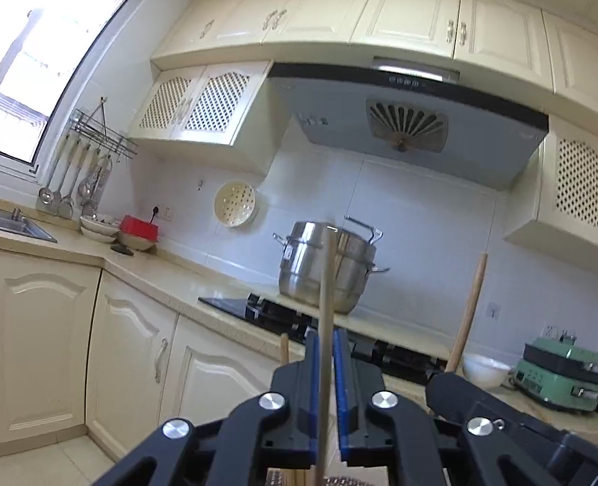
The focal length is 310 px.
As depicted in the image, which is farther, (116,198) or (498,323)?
(116,198)

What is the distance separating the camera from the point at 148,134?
1.460m

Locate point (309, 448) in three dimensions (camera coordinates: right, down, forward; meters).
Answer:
(0.002, 0.049, 0.062)

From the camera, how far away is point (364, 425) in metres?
0.068

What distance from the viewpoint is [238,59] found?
4.232 feet

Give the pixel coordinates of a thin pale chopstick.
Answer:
(327, 279)

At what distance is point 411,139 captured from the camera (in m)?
1.086

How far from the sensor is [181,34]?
1389 mm

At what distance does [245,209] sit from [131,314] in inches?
30.79

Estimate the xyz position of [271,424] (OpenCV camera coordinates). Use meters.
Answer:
(-0.008, 0.047, 0.069)

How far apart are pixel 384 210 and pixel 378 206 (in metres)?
0.030

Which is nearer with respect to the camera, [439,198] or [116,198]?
[439,198]

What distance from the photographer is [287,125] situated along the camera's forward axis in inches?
60.90

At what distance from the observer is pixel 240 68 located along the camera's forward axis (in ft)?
4.282

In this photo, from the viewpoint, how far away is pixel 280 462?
0.203 ft

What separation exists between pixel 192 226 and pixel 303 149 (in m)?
0.729

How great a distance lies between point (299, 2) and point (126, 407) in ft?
6.007

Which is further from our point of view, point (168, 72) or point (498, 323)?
point (168, 72)
